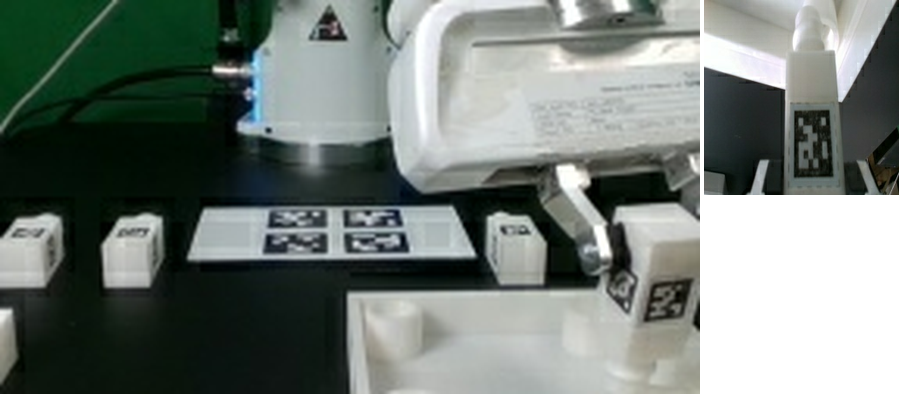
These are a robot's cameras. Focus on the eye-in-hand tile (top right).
(1) Quick one: depth of the leg at (812, 96), in millimetres? Just the number.
Solution: 71
(2) Could you check if pixel (760, 111) is closer to the camera than 460 mm?
Solution: Yes
(3) If you measured from the camera, would pixel (860, 135) or pixel (738, 95) be closer?
Solution: pixel (738, 95)
(4) Say how far pixel (779, 118) is from the leg at (812, 96). Use millimetres. Just the number.
Solution: 171
